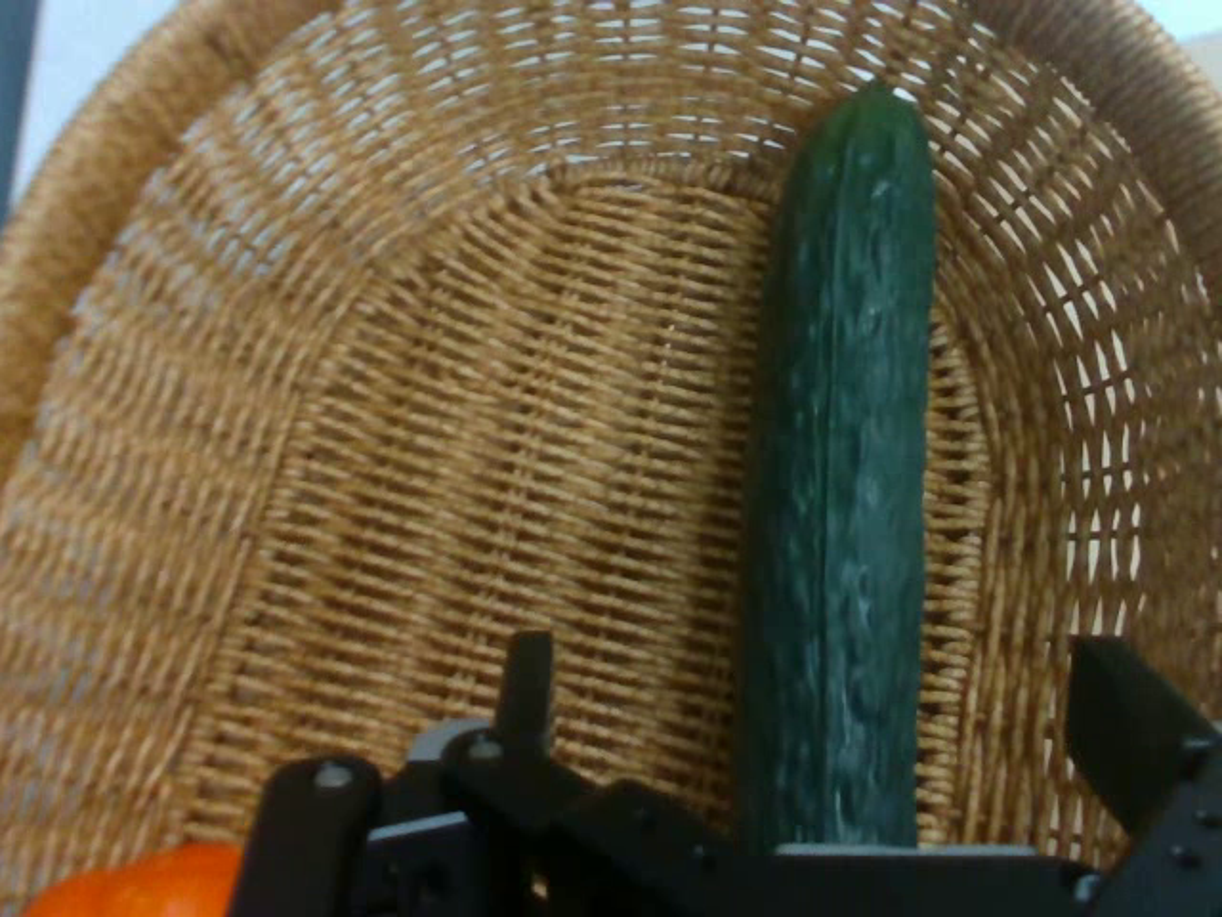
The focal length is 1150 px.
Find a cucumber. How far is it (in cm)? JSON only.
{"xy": [842, 421], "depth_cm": 24.5}
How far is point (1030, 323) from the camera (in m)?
0.280
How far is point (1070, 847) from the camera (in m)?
0.235
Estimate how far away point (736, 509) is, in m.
0.281
